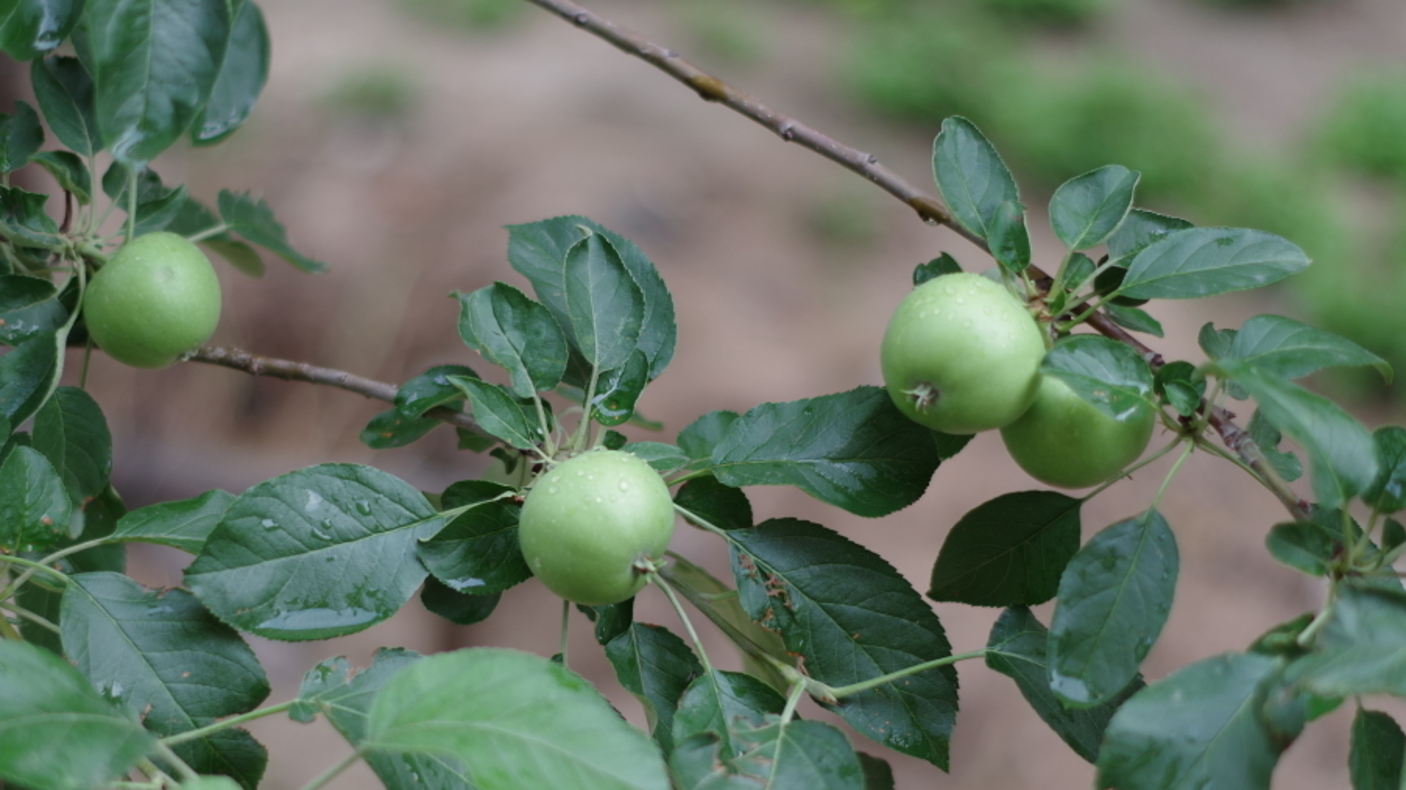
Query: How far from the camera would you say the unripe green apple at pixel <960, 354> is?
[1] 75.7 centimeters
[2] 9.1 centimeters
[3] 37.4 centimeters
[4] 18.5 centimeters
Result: [3] 37.4 centimeters
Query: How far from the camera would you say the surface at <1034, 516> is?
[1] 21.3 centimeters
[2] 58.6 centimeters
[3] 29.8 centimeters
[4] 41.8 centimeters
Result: [4] 41.8 centimeters
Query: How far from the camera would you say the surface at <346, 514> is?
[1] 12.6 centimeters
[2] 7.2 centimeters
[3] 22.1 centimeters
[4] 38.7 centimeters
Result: [4] 38.7 centimeters
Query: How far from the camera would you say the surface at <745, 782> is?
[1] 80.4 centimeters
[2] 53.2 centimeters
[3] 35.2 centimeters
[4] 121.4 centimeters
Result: [3] 35.2 centimeters
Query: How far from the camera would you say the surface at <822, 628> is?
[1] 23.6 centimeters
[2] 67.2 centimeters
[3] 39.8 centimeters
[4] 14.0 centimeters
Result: [3] 39.8 centimeters
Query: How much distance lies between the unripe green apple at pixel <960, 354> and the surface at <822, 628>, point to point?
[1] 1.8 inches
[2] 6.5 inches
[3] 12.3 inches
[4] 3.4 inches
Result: [4] 3.4 inches
